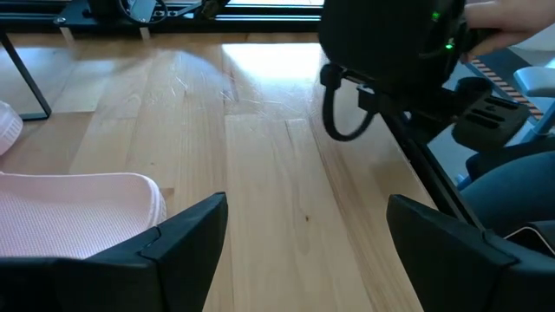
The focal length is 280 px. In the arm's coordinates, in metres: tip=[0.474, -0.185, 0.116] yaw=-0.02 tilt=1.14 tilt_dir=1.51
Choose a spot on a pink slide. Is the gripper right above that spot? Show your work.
Pink slide: at (70, 215)
Spot straight below the gripper: (279, 309)
Offset right in the image: about -0.170 m
Offset up in the image: about 0.064 m
Image right, in the arm's axes = (cos(yaw), sin(yaw)) = (cos(-0.02), sin(-0.02)) = (1.000, -0.020)
Image up, in the arm's axes = (-sin(yaw), cos(yaw)) = (0.020, 1.000)
Move = offset right * image right + offset up * image up = -0.170 * (1.000, -0.020) + 0.064 * (0.020, 1.000) = (-0.169, 0.067) m
New position = tip + move = (0.474, -0.185) + (-0.169, 0.067) = (0.305, -0.118) m
Length of the move = sqrt((-0.169)^2 + 0.067^2) = 0.182 m
Lined up (within 0.02 m)? 0.182 >= 0.02, so no
